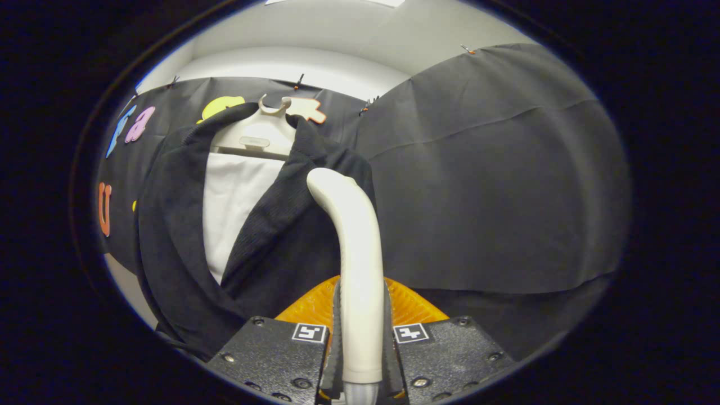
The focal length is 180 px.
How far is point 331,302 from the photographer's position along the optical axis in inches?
3.73

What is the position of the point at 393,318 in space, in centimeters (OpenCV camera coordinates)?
(1.5, 7.1, 7.9)

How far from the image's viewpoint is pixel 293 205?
17.5 centimetres

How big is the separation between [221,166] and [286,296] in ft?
0.601

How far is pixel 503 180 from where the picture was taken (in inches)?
8.62

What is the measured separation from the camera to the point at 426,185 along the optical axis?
339 mm

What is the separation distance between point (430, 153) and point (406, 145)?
0.258ft

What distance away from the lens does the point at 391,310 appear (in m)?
0.084

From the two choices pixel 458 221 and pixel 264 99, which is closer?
pixel 458 221

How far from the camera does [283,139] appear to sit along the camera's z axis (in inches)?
8.47

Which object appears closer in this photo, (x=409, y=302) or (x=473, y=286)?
(x=409, y=302)

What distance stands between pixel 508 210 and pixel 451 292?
0.187 m

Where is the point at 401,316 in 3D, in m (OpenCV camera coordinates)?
(0.020, 0.071, 0.079)

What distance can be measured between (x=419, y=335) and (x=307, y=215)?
0.169 meters

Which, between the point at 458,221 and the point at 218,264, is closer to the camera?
the point at 218,264

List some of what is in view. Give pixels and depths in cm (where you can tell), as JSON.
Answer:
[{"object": "garment steamer", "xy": [354, 236]}, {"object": "white shirt", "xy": [230, 197], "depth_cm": 15.9}, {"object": "black jacket", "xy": [286, 242], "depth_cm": 17.3}, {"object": "white hanger", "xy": [259, 132]}]

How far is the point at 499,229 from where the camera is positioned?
21.7 cm

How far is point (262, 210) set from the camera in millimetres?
156
